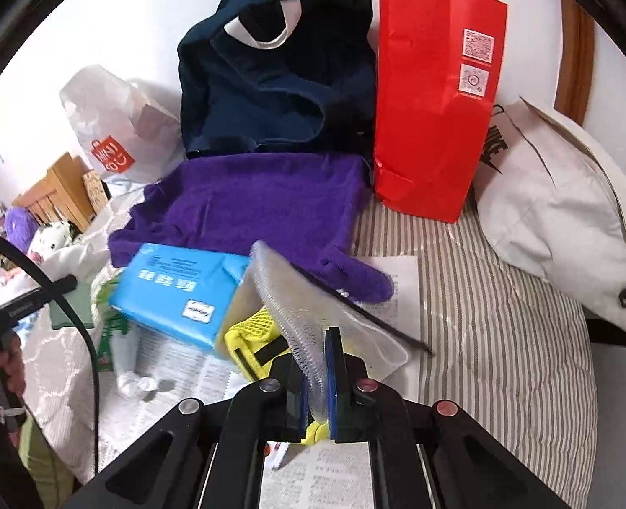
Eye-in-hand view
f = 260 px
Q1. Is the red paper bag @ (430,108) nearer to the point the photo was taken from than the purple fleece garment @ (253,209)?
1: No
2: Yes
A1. 2

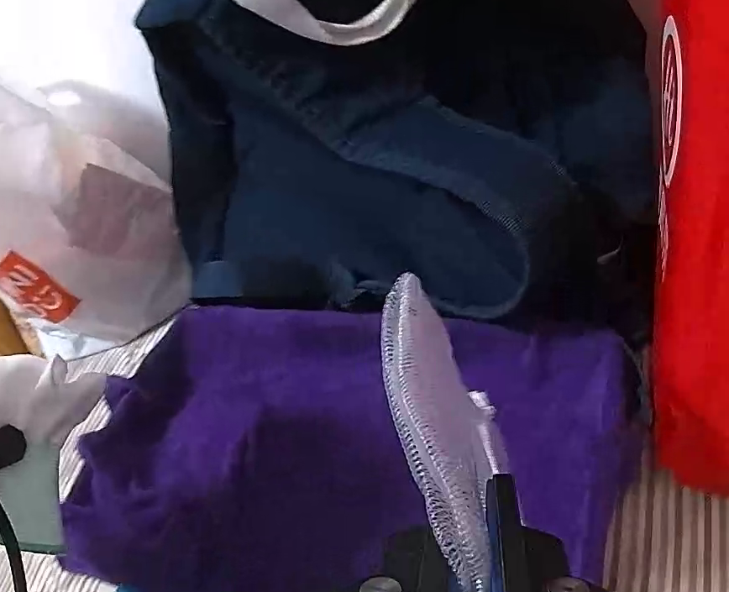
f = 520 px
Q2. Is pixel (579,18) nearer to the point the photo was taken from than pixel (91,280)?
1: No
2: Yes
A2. 2

